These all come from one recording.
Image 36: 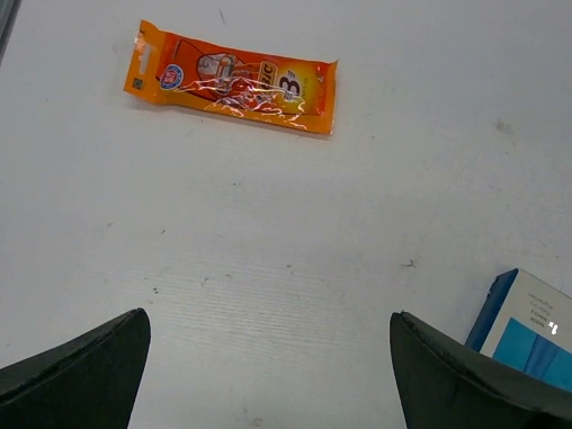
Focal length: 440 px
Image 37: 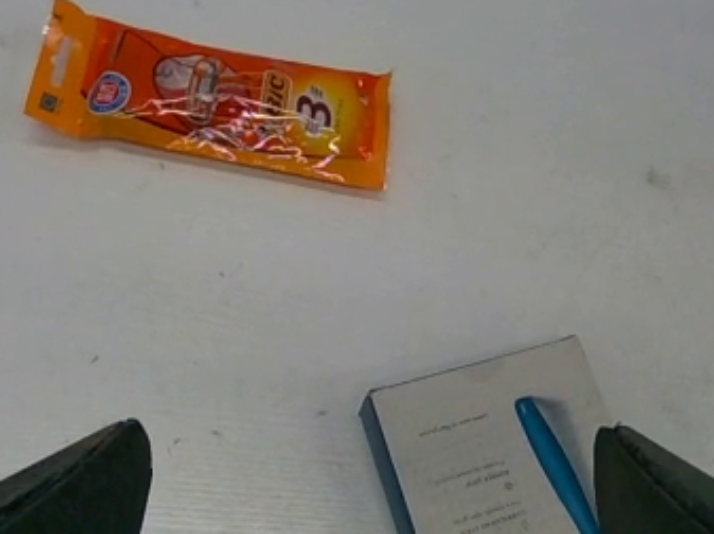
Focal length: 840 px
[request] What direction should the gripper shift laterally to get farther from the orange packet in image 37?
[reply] right
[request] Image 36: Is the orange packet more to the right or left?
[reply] left
